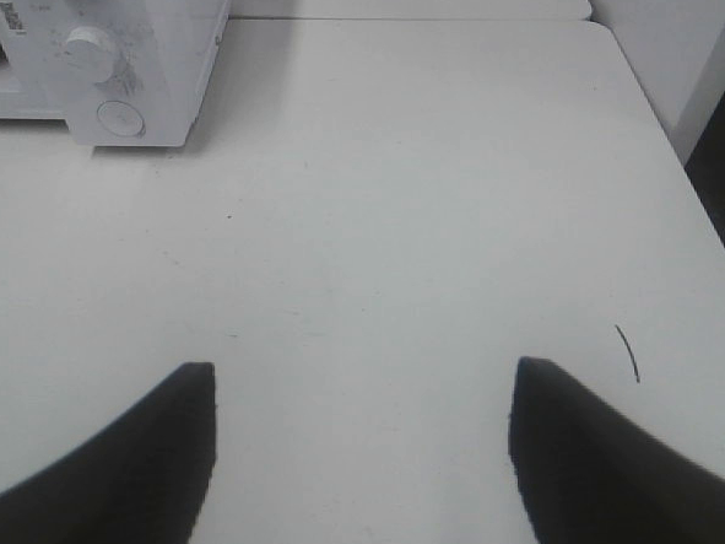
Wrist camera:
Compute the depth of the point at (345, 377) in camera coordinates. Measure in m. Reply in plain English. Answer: From where the picture was taken, the point at (345, 377) is about 0.404 m away.
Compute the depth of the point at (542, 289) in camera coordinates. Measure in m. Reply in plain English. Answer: From where the picture was taken, the point at (542, 289) is about 0.450 m away.
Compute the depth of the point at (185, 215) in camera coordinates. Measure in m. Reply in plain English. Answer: From where the picture was taken, the point at (185, 215) is about 0.491 m away.
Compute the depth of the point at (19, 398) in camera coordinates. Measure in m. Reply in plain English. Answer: From where the picture was taken, the point at (19, 398) is about 0.393 m away.
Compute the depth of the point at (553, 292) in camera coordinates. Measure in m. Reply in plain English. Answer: From where the picture was taken, the point at (553, 292) is about 0.448 m away.
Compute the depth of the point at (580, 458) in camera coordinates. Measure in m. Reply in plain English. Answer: From where the picture was taken, the point at (580, 458) is about 0.091 m away.
